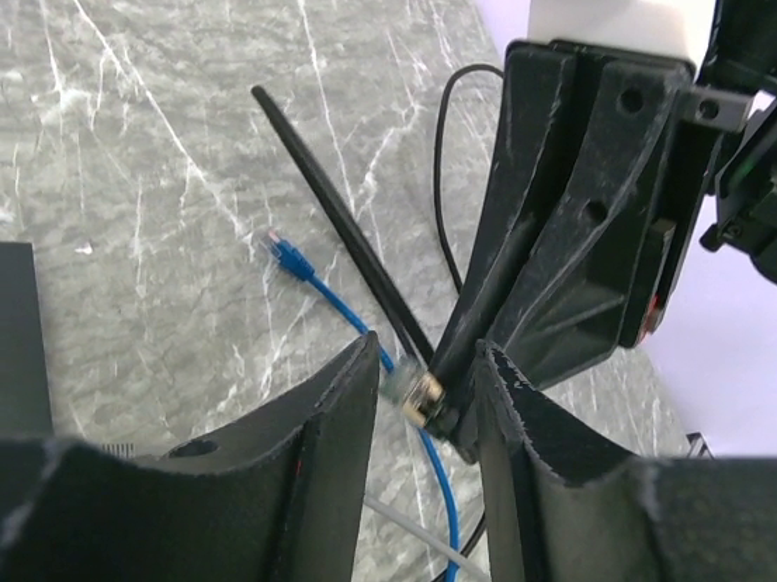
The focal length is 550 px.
After a 36 centimeters push forward along its pointing axis, is the end effector still shy of the loose blue plug at column 288, row 256?
no
Give the lateral move that would center the gripper on the loose blue plug at column 288, row 256. I need it in centimetres.
left by 10.2
